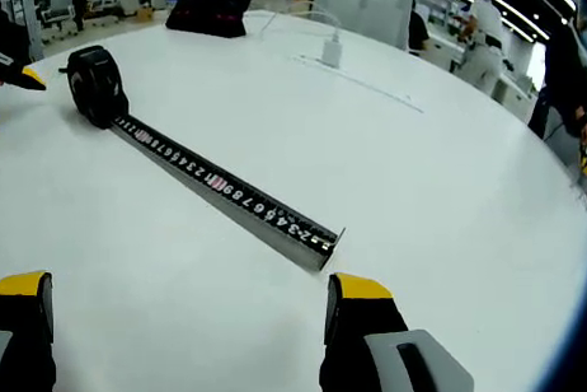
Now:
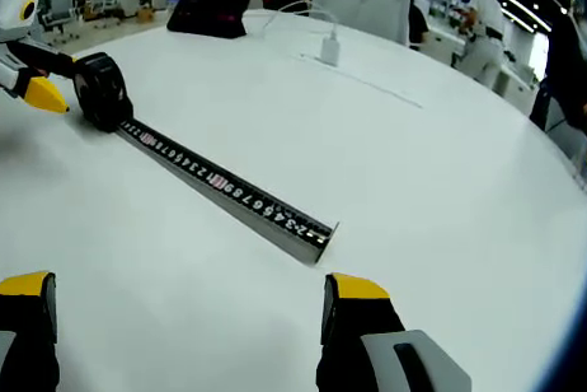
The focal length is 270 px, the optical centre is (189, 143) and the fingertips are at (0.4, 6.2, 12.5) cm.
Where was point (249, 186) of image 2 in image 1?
[250, 188]
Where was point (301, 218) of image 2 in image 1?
[305, 223]
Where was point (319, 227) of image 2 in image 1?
[324, 233]
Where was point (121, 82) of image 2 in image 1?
[117, 76]
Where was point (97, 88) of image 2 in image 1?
[91, 82]
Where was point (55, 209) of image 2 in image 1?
[45, 206]
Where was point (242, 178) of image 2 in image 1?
[242, 180]
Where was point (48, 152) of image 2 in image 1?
[41, 147]
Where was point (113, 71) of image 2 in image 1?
[109, 65]
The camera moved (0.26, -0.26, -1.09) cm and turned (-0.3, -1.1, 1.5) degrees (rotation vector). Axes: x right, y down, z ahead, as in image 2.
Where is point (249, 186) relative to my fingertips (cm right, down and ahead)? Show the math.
In image 1: (250, 188)
Lens distortion: small
Without the rotation = (250, 188) rotated by (0.3, 1.1, -1.5) degrees = (257, 185)
Parallax in x = 257 − 249 = 8 px, too small to triangulate
Depth by eye ≈ 20.7 cm
Right of the camera = (x − centre x) × depth / focal length = (249 − 189) × 20.7 / 270 = 4.6 cm
Down from the camera = (y − centre y) × depth / focal length = (186 − 143) × 20.7 / 270 = 3.3 cm
Offset = (right, down, depth) − fingertips = (4.6, 3.3, 20.7) − (0.4, 6.2, 12.5) = (4.2, -2.9, 8.2) cm
Between the fingers? no
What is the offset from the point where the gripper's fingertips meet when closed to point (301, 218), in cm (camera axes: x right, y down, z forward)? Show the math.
In image 1: (305, 223)
Lens distortion: large, but it mostly cancels out here
Without the rotation = (305, 223) rotated by (0.3, 1.1, -1.5) degrees = (313, 219)
Parallax in x = 313 − 301 = 12 px
Pixels from centre = 313 − 189 = 124 px
Depth = (focal length × move right − pixels from centre × move ahead) / parallax = (270 × 0.26 − 124 × (-1.09)) / 12 = (70.2 − (-135.16)) / 12 = 205.36 / 12 = 17.1 cm
Right of the camera ≈ 7.8 cm
Down from the camera ≈ 5.2 cm
Offset = (right, down, depth) − fingertips = (7.8, 5.2, 17.1) − (0.4, 6.2, 12.5) = (7.4, -1.0, 4.6) cm
Between the fingers? no
